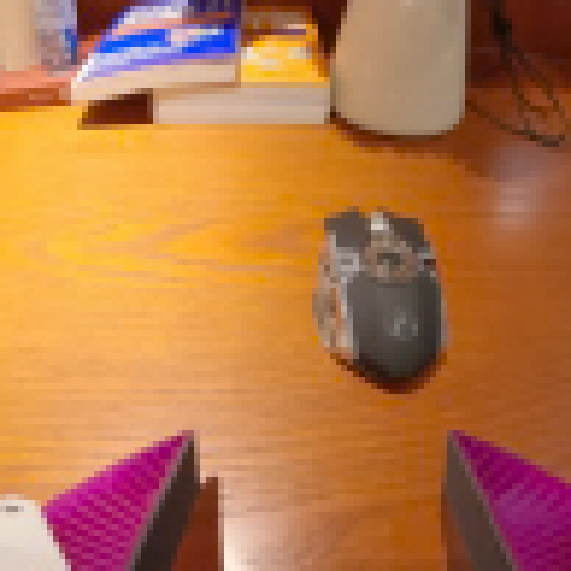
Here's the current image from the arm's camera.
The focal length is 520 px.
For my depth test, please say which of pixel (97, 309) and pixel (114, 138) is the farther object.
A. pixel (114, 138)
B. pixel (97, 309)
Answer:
A
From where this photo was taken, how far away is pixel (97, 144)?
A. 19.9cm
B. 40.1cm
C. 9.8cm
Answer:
B
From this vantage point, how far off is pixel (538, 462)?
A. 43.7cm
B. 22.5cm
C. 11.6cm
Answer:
B
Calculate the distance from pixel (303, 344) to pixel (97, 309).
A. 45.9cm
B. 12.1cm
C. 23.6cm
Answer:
B
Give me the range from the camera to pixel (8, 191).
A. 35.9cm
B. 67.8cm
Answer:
A
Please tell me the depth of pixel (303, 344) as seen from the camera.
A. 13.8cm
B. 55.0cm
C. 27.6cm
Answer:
C
